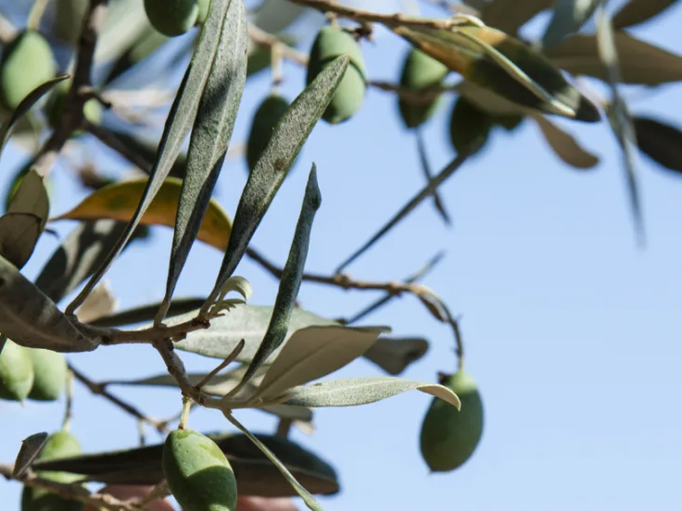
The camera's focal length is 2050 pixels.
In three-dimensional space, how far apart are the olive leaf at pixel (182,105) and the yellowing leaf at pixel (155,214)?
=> 2.8 in.
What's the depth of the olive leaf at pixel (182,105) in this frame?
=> 13.9 in.
